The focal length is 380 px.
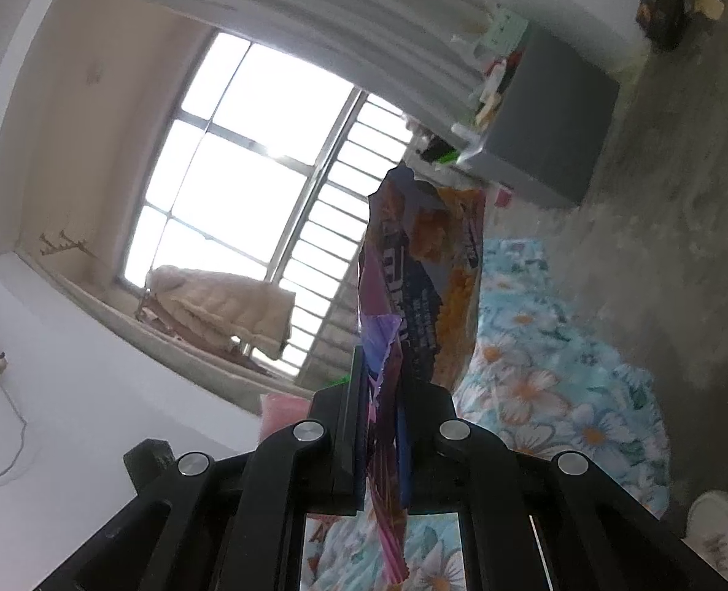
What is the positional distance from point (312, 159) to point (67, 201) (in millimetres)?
1983

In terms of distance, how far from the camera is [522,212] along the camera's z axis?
5.334 feet

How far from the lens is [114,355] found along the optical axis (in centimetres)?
146.3

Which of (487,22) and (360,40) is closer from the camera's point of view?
(487,22)

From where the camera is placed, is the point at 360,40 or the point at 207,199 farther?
the point at 207,199

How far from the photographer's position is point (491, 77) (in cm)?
113.3

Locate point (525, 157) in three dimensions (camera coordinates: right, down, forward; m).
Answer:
(0.529, -0.449, 1.099)

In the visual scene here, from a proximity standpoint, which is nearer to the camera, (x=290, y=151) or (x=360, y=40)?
(x=360, y=40)

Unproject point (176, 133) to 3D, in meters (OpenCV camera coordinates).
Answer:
(-1.552, -1.281, 2.602)

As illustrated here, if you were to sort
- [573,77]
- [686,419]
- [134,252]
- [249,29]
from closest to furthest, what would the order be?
[686,419], [573,77], [249,29], [134,252]

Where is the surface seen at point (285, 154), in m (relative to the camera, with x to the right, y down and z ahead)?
(-0.592, -1.037, 2.627)

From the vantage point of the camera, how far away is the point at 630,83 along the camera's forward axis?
96.0 centimetres

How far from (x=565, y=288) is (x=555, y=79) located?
2.391 ft

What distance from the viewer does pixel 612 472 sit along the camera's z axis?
0.19 m

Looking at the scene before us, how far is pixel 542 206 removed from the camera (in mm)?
1347

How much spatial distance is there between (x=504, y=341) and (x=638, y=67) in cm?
136.4

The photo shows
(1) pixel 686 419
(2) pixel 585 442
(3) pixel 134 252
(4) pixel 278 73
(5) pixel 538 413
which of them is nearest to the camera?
(2) pixel 585 442

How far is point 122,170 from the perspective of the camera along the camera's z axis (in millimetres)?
2545

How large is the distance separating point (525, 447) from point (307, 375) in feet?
9.11

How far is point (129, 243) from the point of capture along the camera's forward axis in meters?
2.83

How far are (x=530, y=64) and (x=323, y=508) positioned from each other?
1386 millimetres

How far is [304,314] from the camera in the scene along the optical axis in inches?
108.52

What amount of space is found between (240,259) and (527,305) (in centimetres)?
271.1
